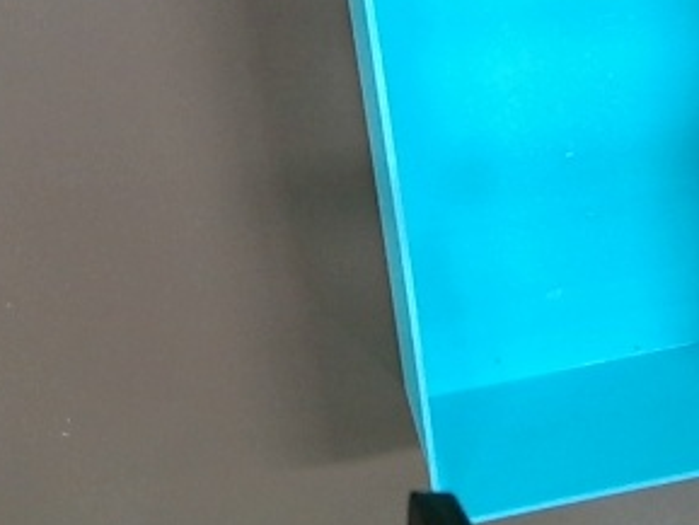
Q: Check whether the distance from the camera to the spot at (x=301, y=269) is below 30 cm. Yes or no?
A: No
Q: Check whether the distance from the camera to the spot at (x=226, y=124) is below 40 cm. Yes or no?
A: No
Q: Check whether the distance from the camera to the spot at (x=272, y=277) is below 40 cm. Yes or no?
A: No
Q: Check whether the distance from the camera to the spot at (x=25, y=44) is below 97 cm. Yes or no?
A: Yes
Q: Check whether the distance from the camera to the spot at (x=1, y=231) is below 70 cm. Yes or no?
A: Yes
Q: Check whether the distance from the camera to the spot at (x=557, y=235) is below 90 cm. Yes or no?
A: Yes
